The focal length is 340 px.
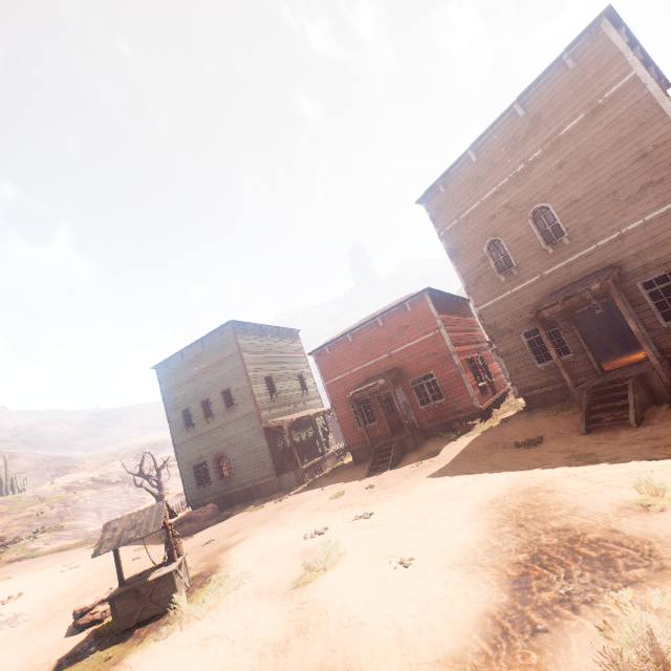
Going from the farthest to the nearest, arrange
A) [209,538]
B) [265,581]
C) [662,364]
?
[209,538] → [662,364] → [265,581]

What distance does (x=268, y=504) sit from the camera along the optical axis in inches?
675

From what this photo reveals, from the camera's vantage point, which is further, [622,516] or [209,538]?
[209,538]

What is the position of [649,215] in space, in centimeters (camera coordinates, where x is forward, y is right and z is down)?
(1013, 948, -363)

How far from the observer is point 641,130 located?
10.0 meters

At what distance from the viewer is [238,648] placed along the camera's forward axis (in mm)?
5234

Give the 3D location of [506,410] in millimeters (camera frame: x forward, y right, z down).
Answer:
(15938, 8143, 3561)

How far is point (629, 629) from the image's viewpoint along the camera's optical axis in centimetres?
289

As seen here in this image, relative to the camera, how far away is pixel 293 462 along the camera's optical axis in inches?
813

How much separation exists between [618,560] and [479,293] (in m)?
12.2

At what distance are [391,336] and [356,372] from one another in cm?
302

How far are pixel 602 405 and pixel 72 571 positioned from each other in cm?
2144

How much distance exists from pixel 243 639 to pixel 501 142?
1675cm

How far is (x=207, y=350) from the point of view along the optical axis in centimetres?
2305

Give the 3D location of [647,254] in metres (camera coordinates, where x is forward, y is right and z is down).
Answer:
(10.31, 9.59, -2.50)

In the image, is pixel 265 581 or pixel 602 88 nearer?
pixel 265 581

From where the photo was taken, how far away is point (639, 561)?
12.8 ft

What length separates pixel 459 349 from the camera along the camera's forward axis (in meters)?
16.8

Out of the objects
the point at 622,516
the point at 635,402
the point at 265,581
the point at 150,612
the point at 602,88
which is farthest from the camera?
the point at 602,88

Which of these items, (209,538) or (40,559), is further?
(40,559)

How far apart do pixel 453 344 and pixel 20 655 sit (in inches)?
699

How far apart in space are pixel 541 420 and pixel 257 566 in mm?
9878

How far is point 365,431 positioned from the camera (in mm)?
16656
